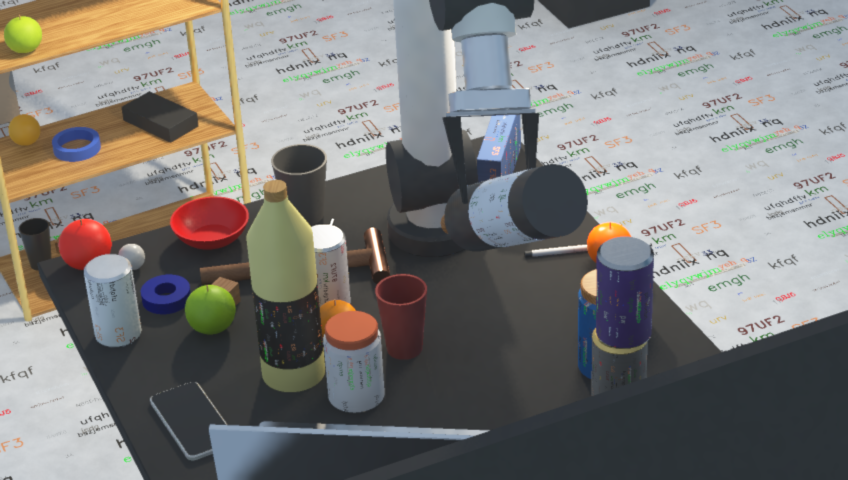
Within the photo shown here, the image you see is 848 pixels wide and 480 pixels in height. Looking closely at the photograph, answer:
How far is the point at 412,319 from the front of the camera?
2.695m

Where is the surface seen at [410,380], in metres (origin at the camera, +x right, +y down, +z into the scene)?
(-0.019, 0.194, 2.703)

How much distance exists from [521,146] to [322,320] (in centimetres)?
58.6

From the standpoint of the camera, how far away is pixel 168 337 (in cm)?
280.5

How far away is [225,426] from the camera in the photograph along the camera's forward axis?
91.49 inches

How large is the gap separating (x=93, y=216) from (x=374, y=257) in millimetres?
1719

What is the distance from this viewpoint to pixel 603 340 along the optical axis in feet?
7.602

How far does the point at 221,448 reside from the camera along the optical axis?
2.343 metres

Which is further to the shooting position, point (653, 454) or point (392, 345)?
point (392, 345)

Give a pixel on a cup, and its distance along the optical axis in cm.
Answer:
(303, 178), 295.3 cm

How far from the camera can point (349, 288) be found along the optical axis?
9.298 ft

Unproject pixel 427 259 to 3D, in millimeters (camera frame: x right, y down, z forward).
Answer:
(5, 29, 2933)

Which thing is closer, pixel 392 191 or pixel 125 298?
pixel 125 298

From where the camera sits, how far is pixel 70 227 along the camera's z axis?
2.918 meters

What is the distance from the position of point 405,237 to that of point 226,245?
0.900 feet

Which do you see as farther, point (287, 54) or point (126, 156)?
point (287, 54)

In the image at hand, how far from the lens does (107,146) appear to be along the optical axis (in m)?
4.150

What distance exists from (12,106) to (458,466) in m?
3.021
